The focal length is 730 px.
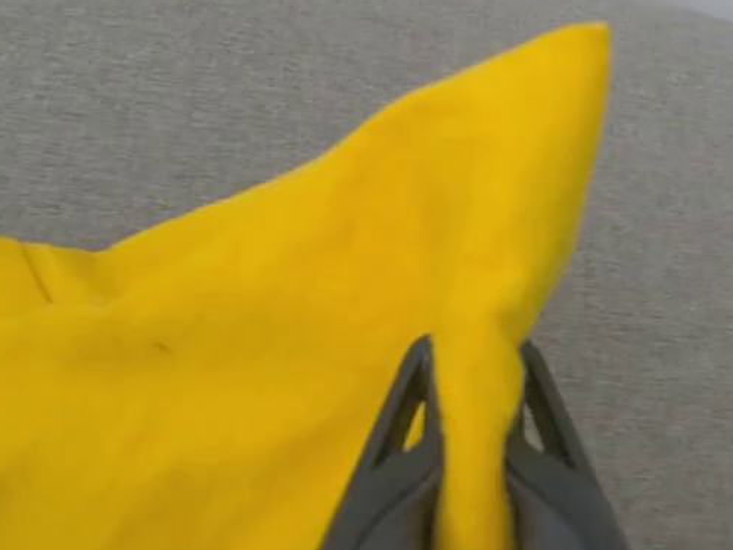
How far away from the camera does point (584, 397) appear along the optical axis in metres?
0.236

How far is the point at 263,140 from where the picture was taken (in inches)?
10.40

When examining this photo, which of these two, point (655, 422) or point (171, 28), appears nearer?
point (655, 422)

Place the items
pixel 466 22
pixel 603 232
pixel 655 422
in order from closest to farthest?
pixel 655 422 < pixel 603 232 < pixel 466 22

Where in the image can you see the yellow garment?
(96,441)

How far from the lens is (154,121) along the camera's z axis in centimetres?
26.2

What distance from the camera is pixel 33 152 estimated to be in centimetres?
25.0

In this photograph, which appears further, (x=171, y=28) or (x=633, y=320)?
(x=171, y=28)

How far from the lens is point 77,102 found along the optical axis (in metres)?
0.262

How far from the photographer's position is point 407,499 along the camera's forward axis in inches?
2.93

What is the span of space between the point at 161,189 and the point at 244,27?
0.275 ft

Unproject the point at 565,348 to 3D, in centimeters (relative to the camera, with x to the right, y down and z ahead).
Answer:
(6.8, 2.5, 24.2)

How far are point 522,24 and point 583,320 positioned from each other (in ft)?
0.482

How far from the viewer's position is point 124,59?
274 mm

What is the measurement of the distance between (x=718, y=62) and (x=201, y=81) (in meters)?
0.240

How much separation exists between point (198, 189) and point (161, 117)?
0.034m

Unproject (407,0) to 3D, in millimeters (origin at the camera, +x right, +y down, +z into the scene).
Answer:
(18, -120, 315)

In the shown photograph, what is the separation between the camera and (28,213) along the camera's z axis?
0.239 m
